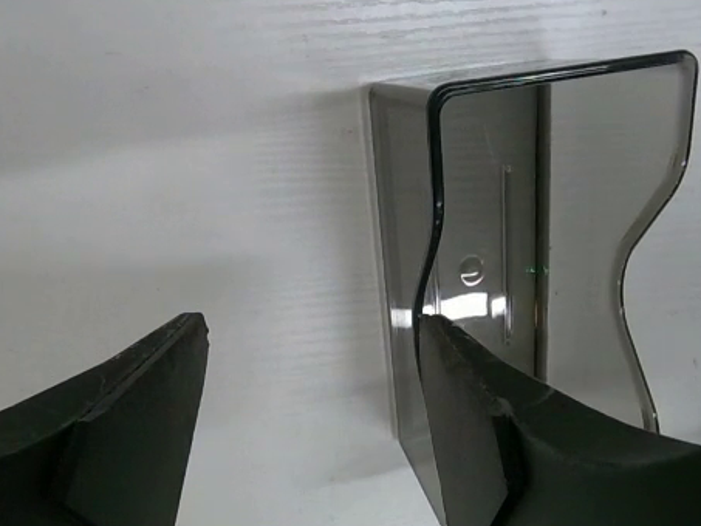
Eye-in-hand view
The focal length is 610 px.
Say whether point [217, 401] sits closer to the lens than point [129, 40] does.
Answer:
no
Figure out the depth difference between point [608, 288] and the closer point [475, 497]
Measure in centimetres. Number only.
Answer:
17.5
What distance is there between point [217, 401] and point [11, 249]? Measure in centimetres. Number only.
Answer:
9.2
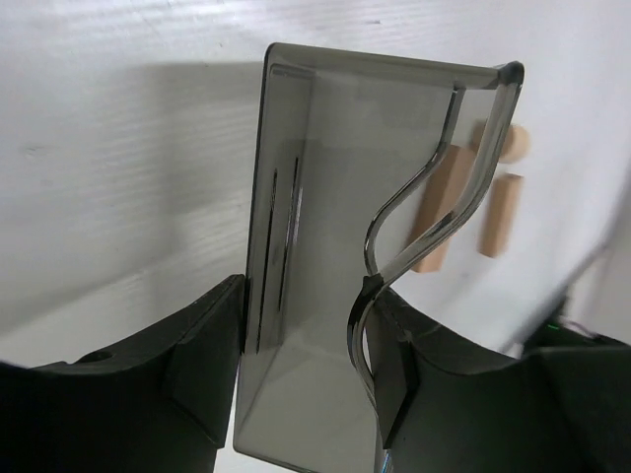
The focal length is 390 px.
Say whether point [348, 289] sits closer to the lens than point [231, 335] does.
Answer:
no
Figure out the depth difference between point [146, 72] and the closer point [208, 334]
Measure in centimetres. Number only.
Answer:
2.7
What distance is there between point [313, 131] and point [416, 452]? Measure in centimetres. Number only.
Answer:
13.3
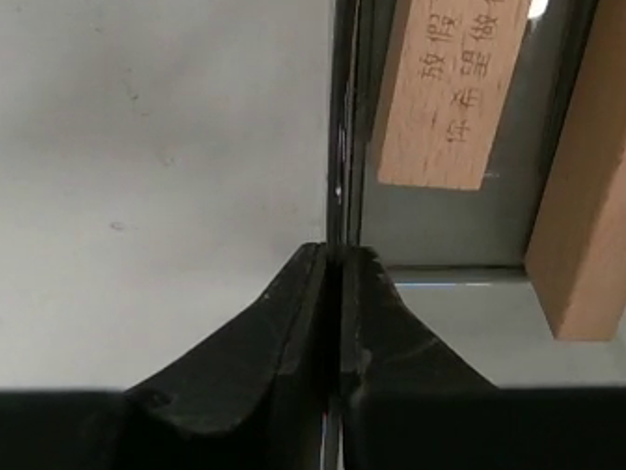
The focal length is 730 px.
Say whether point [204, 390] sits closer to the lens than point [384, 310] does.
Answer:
yes
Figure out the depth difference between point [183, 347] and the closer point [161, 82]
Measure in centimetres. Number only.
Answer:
5.2
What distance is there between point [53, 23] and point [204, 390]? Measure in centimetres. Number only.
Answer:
10.8
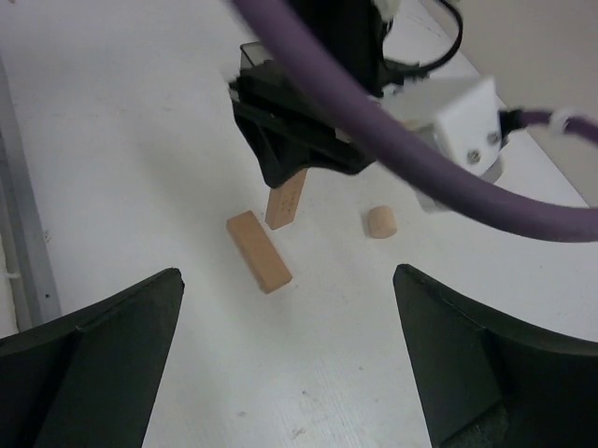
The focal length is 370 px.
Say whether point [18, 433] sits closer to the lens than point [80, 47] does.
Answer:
yes
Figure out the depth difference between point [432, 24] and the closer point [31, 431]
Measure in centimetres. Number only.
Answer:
61.1
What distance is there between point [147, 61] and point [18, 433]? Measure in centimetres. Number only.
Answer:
51.9
